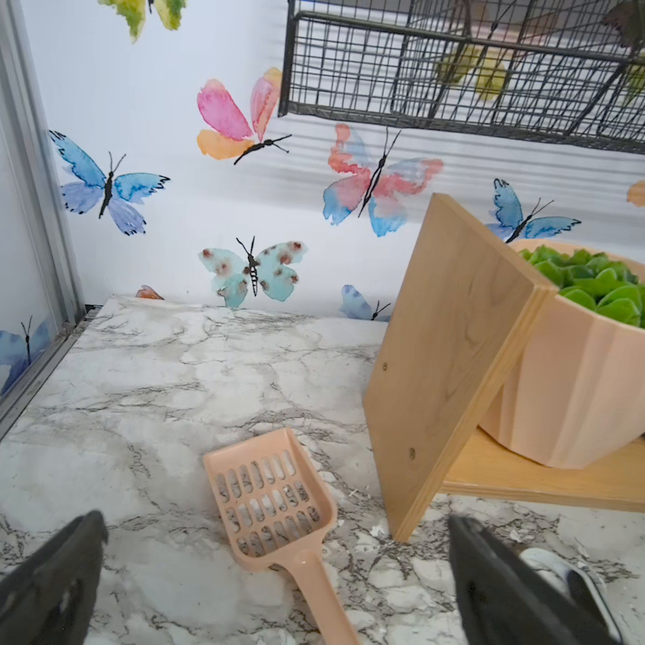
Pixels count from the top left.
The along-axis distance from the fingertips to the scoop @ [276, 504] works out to 14.4 cm.
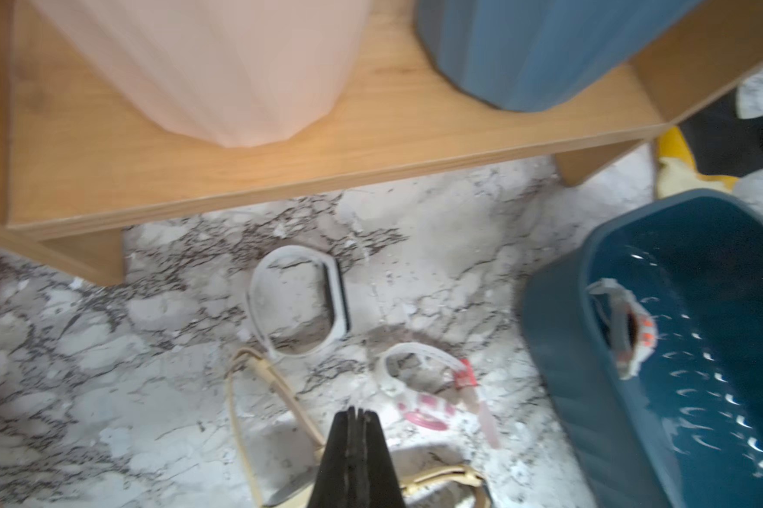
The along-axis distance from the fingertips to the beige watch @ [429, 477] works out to 3.6 cm.
